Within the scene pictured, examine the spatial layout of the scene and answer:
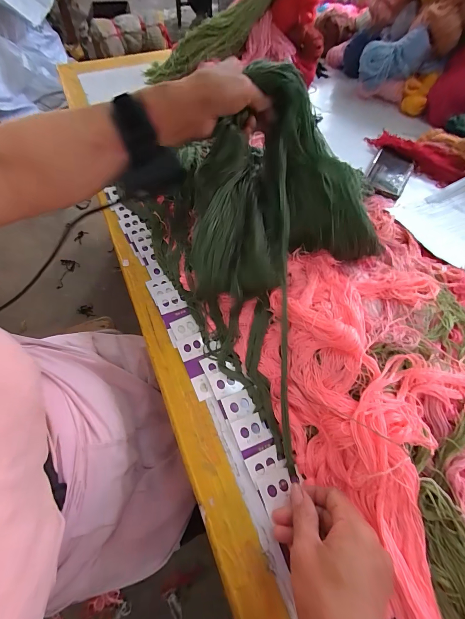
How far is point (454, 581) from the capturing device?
247mm

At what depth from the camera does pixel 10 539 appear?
155 millimetres

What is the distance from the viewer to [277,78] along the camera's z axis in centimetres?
34.7

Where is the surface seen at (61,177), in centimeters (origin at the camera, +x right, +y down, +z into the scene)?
(-18.0, -13.7, 28.6)

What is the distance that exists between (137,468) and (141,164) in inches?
15.49

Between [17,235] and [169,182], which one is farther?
[17,235]

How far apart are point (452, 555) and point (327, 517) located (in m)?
0.10

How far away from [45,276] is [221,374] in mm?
1196

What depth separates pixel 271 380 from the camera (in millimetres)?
340

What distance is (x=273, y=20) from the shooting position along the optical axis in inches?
27.59

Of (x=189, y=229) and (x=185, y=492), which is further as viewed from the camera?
(x=189, y=229)

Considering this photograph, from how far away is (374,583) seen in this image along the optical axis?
0.20 meters

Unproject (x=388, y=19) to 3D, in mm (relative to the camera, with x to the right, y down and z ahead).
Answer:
(379, -712, 744)

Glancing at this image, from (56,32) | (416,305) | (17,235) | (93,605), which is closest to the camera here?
(416,305)

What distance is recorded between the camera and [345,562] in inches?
8.13

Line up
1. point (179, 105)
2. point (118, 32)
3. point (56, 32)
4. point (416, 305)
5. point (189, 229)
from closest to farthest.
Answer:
point (179, 105) < point (416, 305) < point (189, 229) < point (118, 32) < point (56, 32)

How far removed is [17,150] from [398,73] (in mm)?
857

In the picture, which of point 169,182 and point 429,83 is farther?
point 429,83

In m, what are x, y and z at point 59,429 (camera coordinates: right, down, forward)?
(-0.184, 0.127, 0.281)

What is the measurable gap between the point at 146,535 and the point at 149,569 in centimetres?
5.8

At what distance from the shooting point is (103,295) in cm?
123.7

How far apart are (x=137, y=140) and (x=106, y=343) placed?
1.005 feet

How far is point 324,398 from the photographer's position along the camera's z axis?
29.0 centimetres
